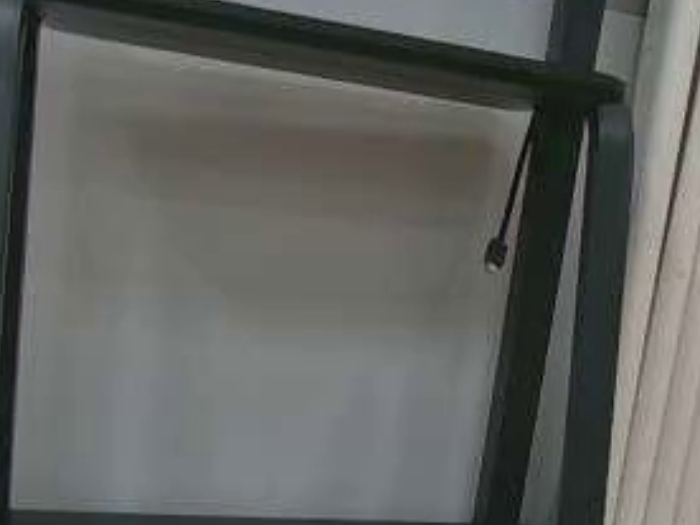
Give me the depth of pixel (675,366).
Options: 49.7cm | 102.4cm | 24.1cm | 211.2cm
102.4cm
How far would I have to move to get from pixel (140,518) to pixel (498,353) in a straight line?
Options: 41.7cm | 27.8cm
41.7cm
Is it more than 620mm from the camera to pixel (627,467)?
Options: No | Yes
Yes
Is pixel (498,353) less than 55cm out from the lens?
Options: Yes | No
No
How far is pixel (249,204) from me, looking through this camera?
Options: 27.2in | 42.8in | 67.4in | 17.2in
42.8in
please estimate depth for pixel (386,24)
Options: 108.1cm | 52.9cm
108.1cm
